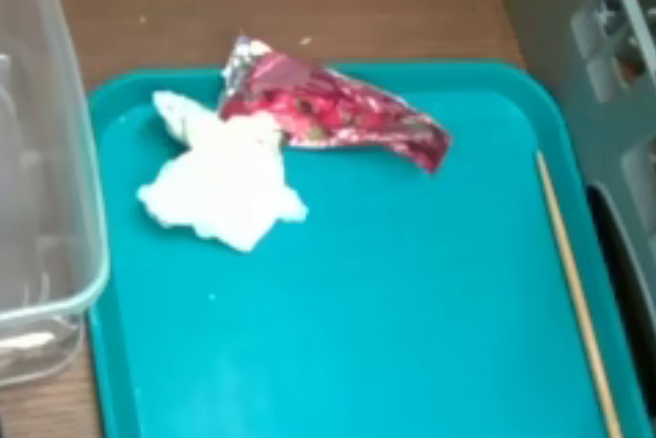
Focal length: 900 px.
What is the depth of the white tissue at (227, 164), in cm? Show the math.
Real span ≈ 6.7 cm
Opposite edges: (211, 238), (238, 117)
Span in pixels = √((238 − 211)² + (238 − 117)²) = 124 px
Distance = focal length × real span ÷ span in pixels = 900 × 6.7 ÷ 124 = 48.6 cm
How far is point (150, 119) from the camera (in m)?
0.494
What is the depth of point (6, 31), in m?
0.454
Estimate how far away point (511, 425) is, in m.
0.521
